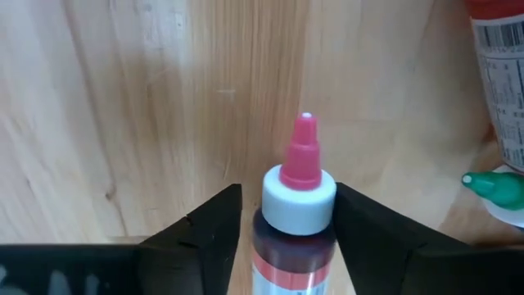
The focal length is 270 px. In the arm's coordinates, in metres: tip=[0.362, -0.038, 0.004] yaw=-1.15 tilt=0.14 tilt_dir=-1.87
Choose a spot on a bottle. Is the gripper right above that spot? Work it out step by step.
Bottle: at (293, 233)
Going straight down, the gripper lands at: (288, 196)
Error right in the picture ≈ -0.002 m
Error up in the picture ≈ -0.002 m
Picture right, in the arm's axes = (cos(yaw), sin(yaw)) = (cos(-1.15), sin(-1.15)) = (0.408, -0.913)
Picture up, in the arm's axes = (-sin(yaw), cos(yaw)) = (0.913, 0.408)
Move = error right × picture right + error up × picture up = -0.002 × (0.408, -0.913) + (-0.002) × (0.913, 0.408) = (-0.003, 0.001) m
New position = tip + move = (0.362, -0.038) + (-0.003, 0.001) = (0.359, -0.037) m
Distance to move = √((-0.003)² + 0.001²) = 0.003 m
Lined up (within 0.02 m)? 0.003 < 0.02, so yes
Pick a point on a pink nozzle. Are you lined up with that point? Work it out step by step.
Pink nozzle: at (300, 172)
Going straight down, the gripper lands at: (288, 196)
Error right in the picture ≈ 0.001 m
Error up in the picture ≈ 0.018 m
Picture right, in the arm's axes = (cos(yaw), sin(yaw)) = (cos(-1.15), sin(-1.15)) = (0.408, -0.913)
Picture up, in the arm's axes = (-sin(yaw), cos(yaw)) = (0.913, 0.408)
Move = error right × picture right + error up × picture up = 0.001 × (0.408, -0.913) + 0.018 × (0.913, 0.408) = (0.017, 0.006) m
New position = tip + move = (0.362, -0.038) + (0.017, 0.006) = (0.379, -0.032) m
Distance to move = √(0.017² + 0.006²) = 0.018 m
Lined up (within 0.02 m)? 0.018 < 0.02, so yes
